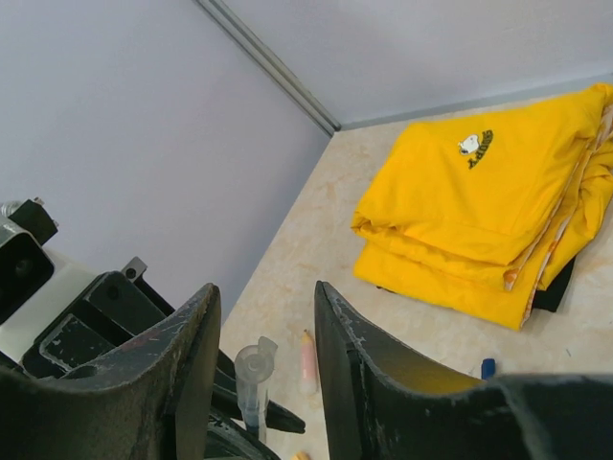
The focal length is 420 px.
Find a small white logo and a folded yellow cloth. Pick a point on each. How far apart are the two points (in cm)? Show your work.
Small white logo: pixel (473, 147), depth: about 52.1 cm
Folded yellow cloth: pixel (486, 219), depth: about 47.9 cm
Difference across the image: about 9.3 cm
Depth difference = 52.1 - 47.9 = 4.2 cm
Straight-line distance = sqrt(difference across the image^2 + depth difference^2) = sqrt(9.3^2 + 4.2^2) = 10.2 cm
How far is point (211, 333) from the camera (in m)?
0.115
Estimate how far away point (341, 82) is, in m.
0.837
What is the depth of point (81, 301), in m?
0.209
